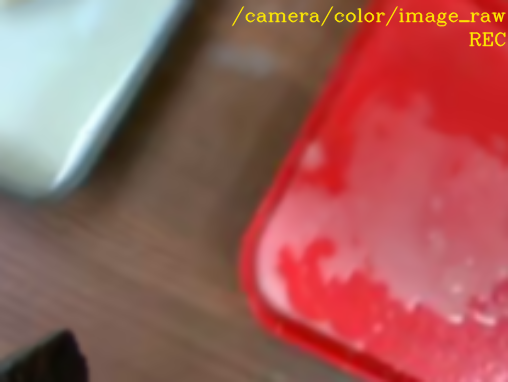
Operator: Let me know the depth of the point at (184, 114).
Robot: 319 millimetres
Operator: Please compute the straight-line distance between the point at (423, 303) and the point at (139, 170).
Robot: 202 millimetres
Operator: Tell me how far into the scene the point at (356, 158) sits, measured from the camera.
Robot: 345 millimetres
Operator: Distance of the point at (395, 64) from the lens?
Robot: 358 millimetres
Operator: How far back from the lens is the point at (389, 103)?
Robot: 355 millimetres
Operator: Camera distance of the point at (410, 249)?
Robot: 352 millimetres
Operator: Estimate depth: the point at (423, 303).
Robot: 353 millimetres
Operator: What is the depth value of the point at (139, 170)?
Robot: 311 millimetres
